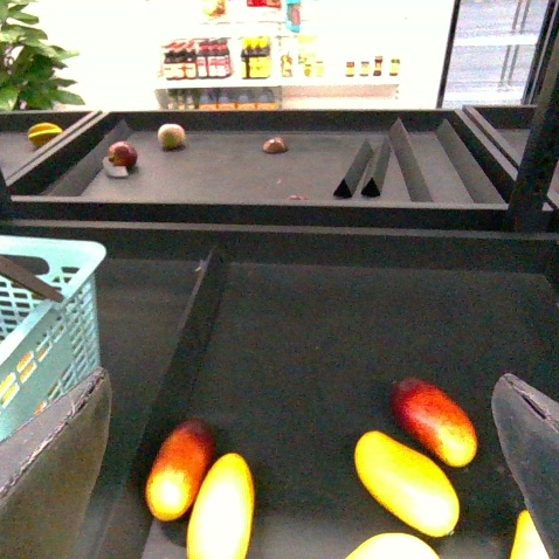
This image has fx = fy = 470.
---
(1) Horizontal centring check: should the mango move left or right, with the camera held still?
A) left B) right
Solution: A
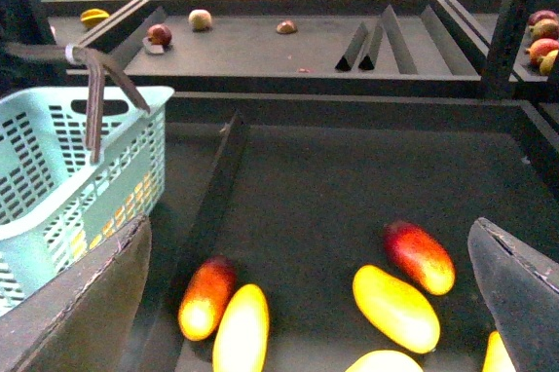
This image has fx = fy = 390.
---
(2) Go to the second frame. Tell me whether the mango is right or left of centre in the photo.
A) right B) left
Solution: A
